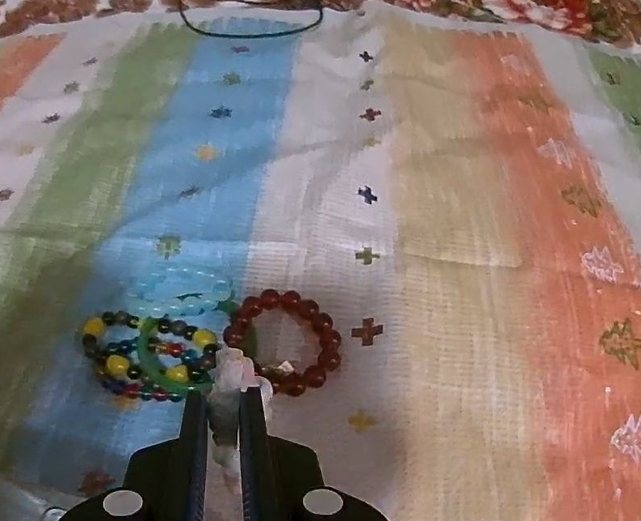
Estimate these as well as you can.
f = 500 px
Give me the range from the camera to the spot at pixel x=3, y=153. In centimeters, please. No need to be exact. Around 43 centimeters.
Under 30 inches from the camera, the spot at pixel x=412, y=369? Yes
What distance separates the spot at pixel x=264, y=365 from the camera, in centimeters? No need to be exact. Around 28 centimeters.
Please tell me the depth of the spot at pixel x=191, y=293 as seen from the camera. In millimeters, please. It's about 320 millimeters away.
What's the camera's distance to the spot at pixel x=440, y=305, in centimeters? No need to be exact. It's about 31 centimeters away.
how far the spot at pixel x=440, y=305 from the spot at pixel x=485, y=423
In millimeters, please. Approximately 82 millimeters.
